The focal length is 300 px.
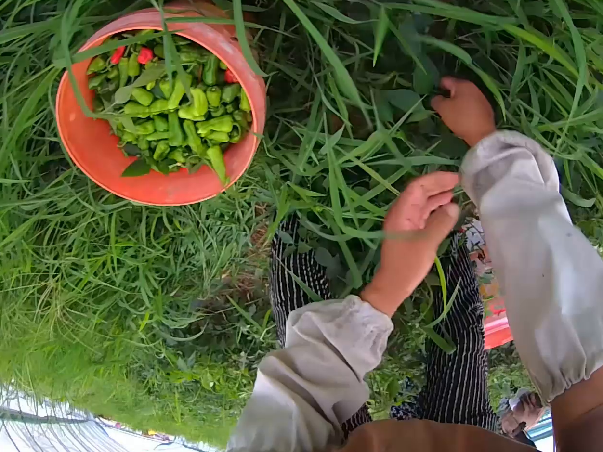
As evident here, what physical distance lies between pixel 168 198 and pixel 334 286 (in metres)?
0.35

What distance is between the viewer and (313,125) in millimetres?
391

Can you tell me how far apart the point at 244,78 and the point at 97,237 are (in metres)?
0.55

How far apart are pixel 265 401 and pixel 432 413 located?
0.34 meters

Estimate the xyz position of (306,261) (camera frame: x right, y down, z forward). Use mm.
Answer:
(9, 64, 531)

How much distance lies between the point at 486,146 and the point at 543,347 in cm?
21.3

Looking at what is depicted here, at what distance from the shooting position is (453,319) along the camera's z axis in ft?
1.70

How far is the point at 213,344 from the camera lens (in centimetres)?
102.4

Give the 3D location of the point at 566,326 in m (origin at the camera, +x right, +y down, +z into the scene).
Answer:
(0.212, 0.078, 0.156)

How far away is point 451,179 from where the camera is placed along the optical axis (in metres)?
0.30

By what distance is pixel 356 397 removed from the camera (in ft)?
1.02

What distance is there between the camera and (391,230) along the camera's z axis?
0.970ft

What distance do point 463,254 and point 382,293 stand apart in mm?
429

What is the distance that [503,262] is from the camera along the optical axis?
26.0 cm

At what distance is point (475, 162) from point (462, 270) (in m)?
0.40

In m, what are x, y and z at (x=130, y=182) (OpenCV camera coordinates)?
(-0.291, -0.078, 0.442)

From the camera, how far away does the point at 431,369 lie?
19.43 inches

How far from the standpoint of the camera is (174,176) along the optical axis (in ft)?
1.59
